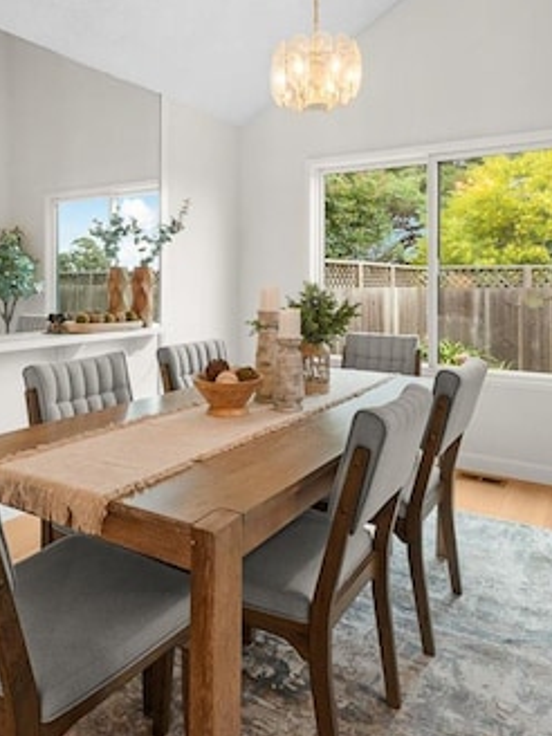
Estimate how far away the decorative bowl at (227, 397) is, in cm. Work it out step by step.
Opposite edges: (194, 383), (260, 384)
Physical span ≈ 21.7 cm
Span in pixels = √((260 − 194)² + (384 − 383)²) = 66 px
Focal length ≈ 610 px
Distance = focal length × physical span / span in pixels = 610 × 21.7 / 66 = 200.6 cm
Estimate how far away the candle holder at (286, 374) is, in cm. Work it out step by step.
Opposite edges: (288, 339), (288, 409)
Physical span ≈ 24.7 cm
Span in pixels = 409 − 339 = 70 px
Distance = focal length × physical span / span in pixels = 610 × 24.7 / 70 = 215.2 cm
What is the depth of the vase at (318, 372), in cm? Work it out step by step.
Opposite edges: (315, 342), (319, 394)
Physical span ≈ 22.0 cm
Span in pixels = √((319 − 315)² + (394 − 342)²) = 52 px
Distance = focal length × physical span / span in pixels = 610 × 22.0 / 52 = 258.1 cm
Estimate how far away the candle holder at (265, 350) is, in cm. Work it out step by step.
Opposite edges: (264, 310), (264, 402)
Physical span ≈ 34.2 cm
Span in pixels = 402 − 310 = 92 px
Distance = focal length × physical span / span in pixels = 610 × 34.2 / 92 = 226.8 cm
